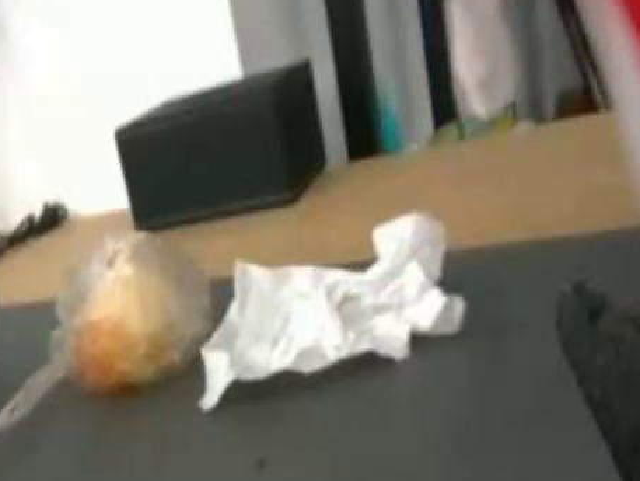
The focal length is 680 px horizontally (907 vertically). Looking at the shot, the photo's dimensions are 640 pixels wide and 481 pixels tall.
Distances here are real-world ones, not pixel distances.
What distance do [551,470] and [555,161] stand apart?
346 mm

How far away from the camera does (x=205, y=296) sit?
1.532ft

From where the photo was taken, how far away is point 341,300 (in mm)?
425

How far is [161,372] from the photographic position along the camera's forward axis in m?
0.428

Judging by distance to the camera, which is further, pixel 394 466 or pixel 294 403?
pixel 294 403

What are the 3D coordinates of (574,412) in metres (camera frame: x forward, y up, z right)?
(0.317, -0.058, 0.111)

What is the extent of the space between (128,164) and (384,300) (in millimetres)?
453

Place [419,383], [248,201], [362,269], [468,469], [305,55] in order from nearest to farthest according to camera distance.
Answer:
[468,469]
[419,383]
[362,269]
[248,201]
[305,55]

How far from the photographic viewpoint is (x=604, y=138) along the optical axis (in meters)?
0.623

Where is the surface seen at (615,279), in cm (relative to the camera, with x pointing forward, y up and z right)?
(40.7, -1.8, 16.2)

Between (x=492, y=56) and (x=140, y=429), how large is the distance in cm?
25.7

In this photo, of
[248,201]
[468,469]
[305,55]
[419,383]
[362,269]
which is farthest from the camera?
[305,55]

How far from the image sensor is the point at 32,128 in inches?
38.57

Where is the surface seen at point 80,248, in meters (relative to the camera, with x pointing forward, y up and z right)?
(0.810, -0.007, -0.296)

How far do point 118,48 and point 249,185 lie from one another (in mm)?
285

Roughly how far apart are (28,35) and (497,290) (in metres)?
0.766

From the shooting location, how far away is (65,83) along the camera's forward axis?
3.069 ft

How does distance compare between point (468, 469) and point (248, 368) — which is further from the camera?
point (248, 368)

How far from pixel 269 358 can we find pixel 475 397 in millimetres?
120

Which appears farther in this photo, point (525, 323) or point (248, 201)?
point (248, 201)

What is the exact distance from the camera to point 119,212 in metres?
0.932

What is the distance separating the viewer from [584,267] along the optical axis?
0.430 meters

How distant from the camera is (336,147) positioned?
101.1 centimetres
